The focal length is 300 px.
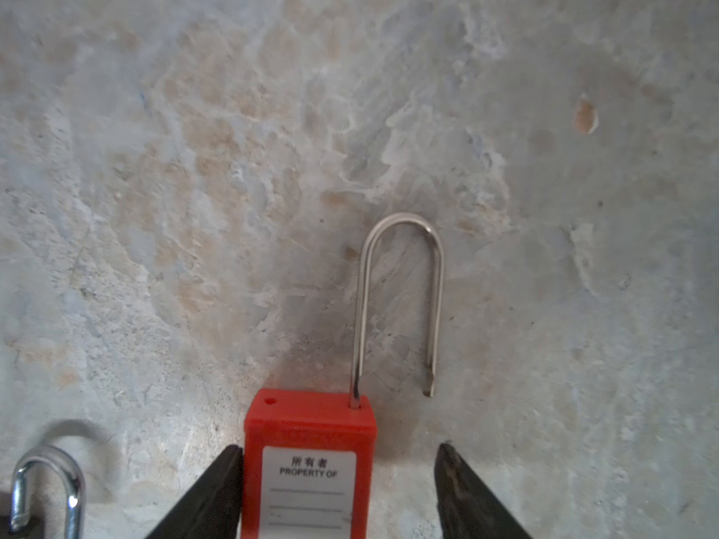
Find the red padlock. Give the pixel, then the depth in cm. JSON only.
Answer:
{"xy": [308, 470], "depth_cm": 8.4}

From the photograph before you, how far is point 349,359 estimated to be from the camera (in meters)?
0.10

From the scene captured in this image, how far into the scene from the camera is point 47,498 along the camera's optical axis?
0.309ft

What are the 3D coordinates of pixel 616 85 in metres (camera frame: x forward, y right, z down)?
(0.110, 0.082, -0.055)

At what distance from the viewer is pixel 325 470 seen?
0.277 ft

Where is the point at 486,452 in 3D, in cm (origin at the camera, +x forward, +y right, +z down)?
(11.3, 4.6, 6.4)

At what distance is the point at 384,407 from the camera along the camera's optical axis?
107 mm

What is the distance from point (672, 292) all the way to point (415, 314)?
9.1 centimetres

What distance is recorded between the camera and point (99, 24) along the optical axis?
0.09 metres

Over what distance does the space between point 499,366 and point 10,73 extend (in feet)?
0.60

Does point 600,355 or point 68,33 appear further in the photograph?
point 600,355

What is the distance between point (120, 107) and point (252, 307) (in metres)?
0.07

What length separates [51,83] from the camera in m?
0.09

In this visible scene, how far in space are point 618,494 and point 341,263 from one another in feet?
0.44

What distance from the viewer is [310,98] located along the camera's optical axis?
9.9 cm

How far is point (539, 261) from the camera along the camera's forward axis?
0.364 ft
